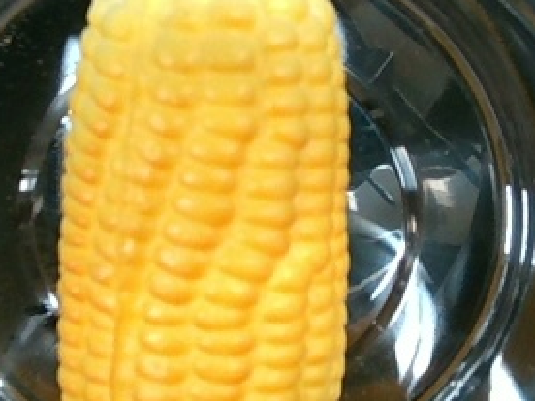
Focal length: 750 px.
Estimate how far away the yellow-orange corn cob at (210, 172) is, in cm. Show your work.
Real size ≈ 3.9 cm
Opposite edges: (64, 171), (346, 174)
Size in the image = √((346 - 64)² + (174 - 171)²) = 282 px
Distance = focal length · real size / size in the image = 750 · 3.9 / 282 = 10.4 cm
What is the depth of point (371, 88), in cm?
20.3
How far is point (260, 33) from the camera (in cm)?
9.4
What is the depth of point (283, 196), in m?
0.10
